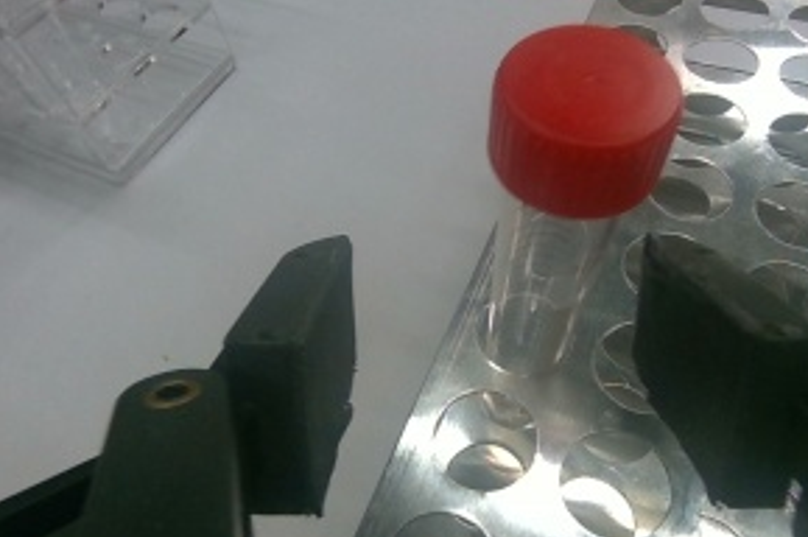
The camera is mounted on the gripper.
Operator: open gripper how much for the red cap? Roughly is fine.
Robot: about 2 centimetres
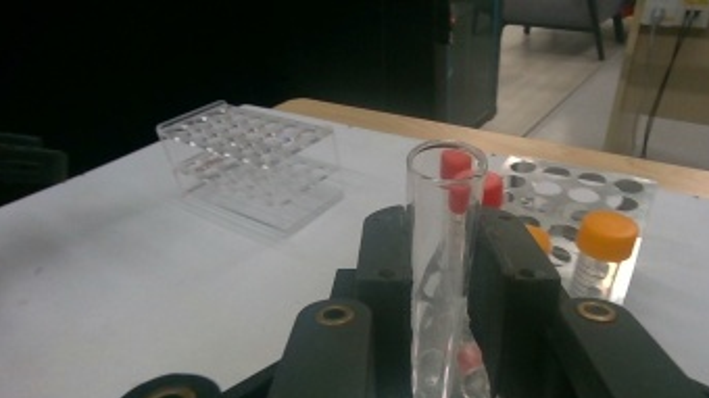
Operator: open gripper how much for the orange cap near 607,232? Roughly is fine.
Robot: about 2 centimetres
